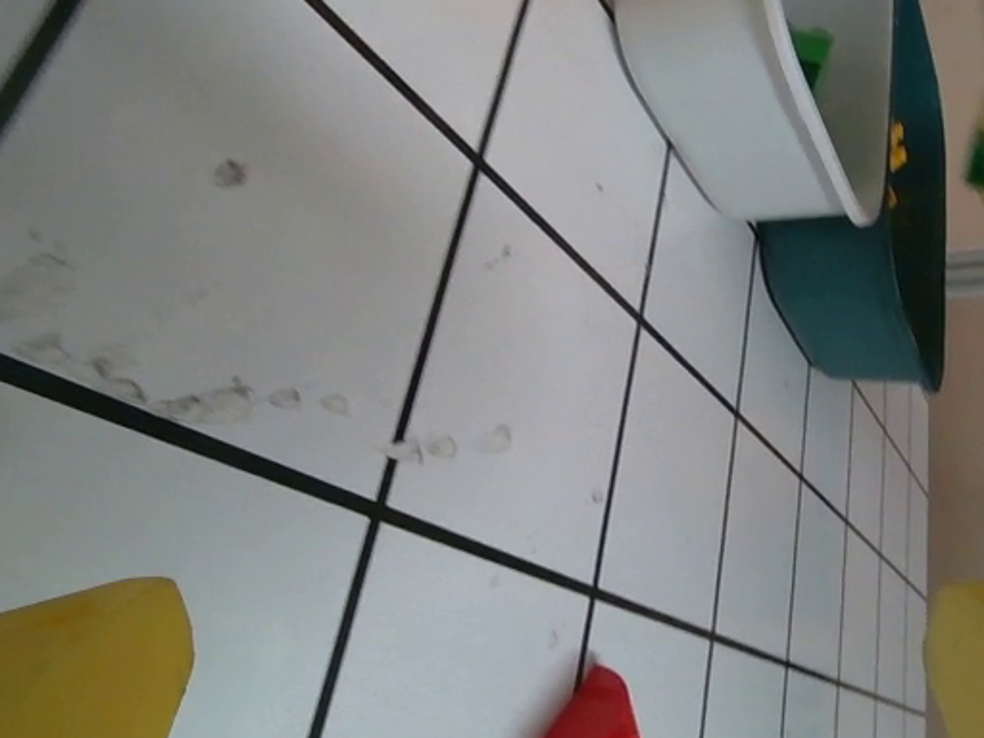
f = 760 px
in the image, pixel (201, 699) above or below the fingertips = below
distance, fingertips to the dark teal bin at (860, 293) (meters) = 0.318
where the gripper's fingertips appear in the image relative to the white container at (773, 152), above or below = below
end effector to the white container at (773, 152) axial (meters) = 0.223
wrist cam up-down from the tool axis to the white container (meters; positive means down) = -0.008
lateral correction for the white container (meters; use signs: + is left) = -0.084
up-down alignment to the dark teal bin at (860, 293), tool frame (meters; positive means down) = 0.070
